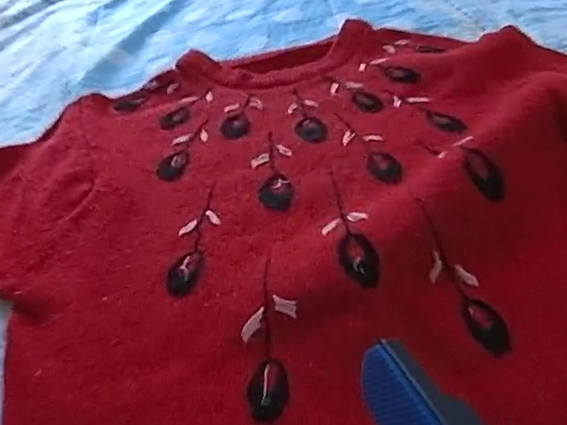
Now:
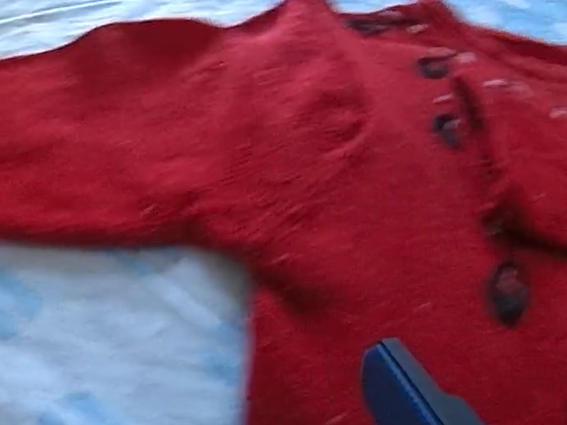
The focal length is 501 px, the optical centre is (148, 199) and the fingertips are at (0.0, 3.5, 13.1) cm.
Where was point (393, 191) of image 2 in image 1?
[102, 231]
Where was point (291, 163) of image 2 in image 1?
[35, 233]
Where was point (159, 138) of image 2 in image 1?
out of view
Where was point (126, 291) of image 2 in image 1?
out of view
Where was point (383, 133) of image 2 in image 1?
[103, 192]
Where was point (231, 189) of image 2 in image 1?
[4, 260]
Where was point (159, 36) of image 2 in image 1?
out of view
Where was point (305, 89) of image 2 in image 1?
[54, 179]
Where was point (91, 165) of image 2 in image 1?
out of view
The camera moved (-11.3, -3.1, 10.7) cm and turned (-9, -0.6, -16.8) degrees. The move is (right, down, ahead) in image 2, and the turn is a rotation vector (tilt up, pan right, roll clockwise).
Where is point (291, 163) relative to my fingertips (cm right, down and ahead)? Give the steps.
In image 1: (35, 233)
Lens distortion: small
Corrected for the turn = (35, 233) rotated by (9, 0.6, 16.8) degrees = (46, 122)
Parallax in x = 46 - 291 = -245 px
Pixels from centre = 46 - 148 = -102 px
Depth = (focal length * move right - pixels from centre * move ahead) / parallax = (501 * (-11.3) - (-102) * 10.7) / (-245) = (-5661.3 - (-1091.4)) / (-245) = -4569.9 / (-245) = 18.7 cm
Right of the camera ~ 5.5 cm
Down from the camera ~ -1.4 cm
From the fingertips = (right, down, depth) - fingertips = (5.5, -1.4, 18.7) - (0.0, 3.5, 13.1) = (5.5, -4.9, 5.6) cm
If I closed now, would that point be between the fingertips? no
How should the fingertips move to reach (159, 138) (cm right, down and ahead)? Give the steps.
In image 1: out of view, so can't triangulate
Depth by eye ~ 21.2 cm
Right of the camera = (x - centre x) * depth / focal length = (159 - 148) * 21.2 / 501 = 0.5 cm
Down from the camera = (y - centre y) * depth / focal length = (138 - 199) * 21.2 / 501 = -2.6 cm
From the fingertips = (right, down, depth) - fingertips = (0.5, -2.6, 21.2) - (0.0, 3.5, 13.1) = (0.5, -6.1, 8.1) cm
If I closed now, would that point be between the fingertips? no
